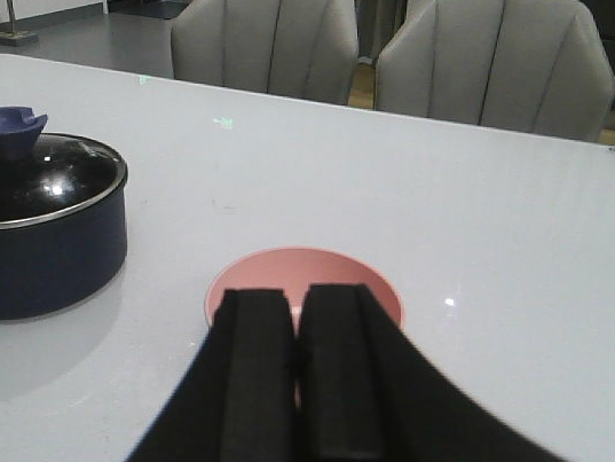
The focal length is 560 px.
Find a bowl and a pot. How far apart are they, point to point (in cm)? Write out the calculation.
Bowl: at (288, 268), depth ≈ 43.4 cm
Pot: at (23, 217), depth ≈ 40.2 cm
Difference in the image plane ≈ 19.3 cm
Depth difference = 43.4 - 40.2 = 3.2 cm
Total distance = √(difference in the image plane² + depth difference²) = √(19.3² + 3.2²) = 19.6 cm
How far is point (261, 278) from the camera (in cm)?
42.6
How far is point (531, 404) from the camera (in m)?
0.387
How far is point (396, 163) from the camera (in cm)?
74.2
